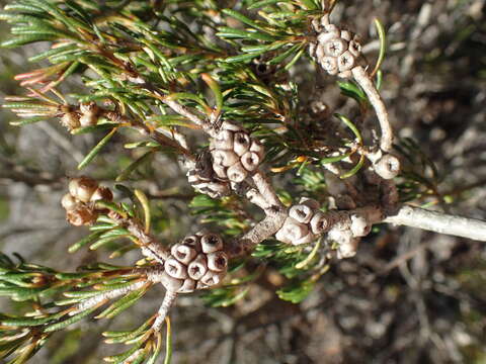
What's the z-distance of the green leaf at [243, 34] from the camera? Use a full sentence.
In camera coordinates, the green leaf at [243, 34] has a depth of 12.5 centimetres.
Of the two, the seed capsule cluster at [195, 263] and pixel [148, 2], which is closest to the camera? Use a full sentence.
Between the seed capsule cluster at [195, 263] and pixel [148, 2], the one that comes first in depth is the seed capsule cluster at [195, 263].
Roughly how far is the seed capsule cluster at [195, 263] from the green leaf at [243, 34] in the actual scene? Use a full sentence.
Measured in 3D, the distance from the seed capsule cluster at [195, 263] to the green leaf at [243, 34] is 4.7 centimetres.
